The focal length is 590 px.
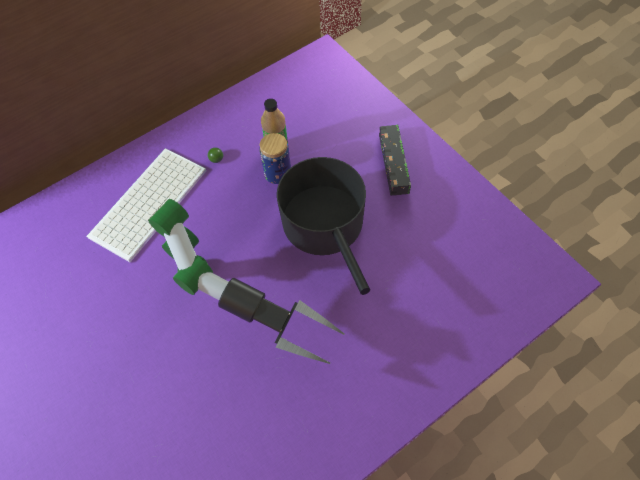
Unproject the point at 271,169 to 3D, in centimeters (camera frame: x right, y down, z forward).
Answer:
(-11.6, -16.9, 140.7)

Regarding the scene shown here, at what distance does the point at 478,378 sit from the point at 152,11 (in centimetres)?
109.7

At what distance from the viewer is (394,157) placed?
1447mm

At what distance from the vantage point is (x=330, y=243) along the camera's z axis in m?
1.315

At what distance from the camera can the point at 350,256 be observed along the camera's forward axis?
1.214 m

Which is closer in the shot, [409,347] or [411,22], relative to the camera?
[409,347]

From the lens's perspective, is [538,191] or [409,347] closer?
[409,347]

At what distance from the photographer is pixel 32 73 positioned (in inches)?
50.80

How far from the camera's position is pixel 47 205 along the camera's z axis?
4.772ft

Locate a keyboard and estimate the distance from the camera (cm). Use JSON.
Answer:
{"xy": [142, 203], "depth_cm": 142.9}

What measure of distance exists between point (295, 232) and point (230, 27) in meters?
0.619

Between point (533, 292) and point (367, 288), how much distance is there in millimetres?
404

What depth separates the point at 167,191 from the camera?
4.737 feet

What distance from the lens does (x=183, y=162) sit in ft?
4.874

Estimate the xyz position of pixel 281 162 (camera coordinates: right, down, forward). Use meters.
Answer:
(-0.091, -0.183, 1.388)

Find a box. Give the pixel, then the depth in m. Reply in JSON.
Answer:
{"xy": [394, 160], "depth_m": 1.443}

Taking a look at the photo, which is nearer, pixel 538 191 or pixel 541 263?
pixel 541 263

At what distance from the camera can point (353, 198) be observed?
143.1 cm

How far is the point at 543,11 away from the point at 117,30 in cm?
214.6
